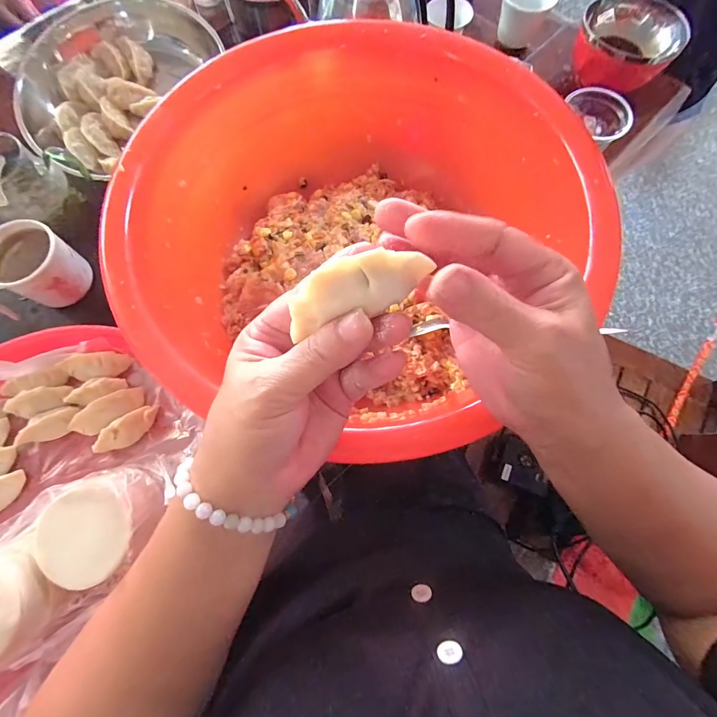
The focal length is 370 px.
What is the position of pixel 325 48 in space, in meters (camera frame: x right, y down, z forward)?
(-0.033, -0.308, 0.353)

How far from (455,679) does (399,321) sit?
0.575ft

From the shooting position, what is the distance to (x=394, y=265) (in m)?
0.155

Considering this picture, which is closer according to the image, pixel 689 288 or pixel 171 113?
pixel 171 113

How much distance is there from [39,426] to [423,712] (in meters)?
0.394

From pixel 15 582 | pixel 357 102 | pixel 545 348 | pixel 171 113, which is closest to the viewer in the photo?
pixel 545 348

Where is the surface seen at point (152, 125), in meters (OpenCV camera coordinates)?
(-0.182, -0.206, 0.315)

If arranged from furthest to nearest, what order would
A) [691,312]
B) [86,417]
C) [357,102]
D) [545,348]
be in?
[691,312]
[357,102]
[86,417]
[545,348]

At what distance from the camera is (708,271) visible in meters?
1.245

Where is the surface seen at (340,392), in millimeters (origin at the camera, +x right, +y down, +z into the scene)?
(-10, 19, 208)

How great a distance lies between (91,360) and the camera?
36.8cm

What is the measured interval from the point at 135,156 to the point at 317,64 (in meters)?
0.204

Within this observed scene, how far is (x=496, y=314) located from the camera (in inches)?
6.03

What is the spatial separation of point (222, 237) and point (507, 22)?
0.499 metres

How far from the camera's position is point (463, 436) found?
245 mm

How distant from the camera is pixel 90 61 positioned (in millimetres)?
490

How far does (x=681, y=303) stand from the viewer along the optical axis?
3.957ft

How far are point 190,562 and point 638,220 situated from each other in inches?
64.47

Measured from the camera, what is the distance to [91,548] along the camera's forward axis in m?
0.289

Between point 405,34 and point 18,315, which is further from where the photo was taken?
point 18,315

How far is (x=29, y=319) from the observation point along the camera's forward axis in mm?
427

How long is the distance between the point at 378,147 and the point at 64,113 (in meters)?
0.417
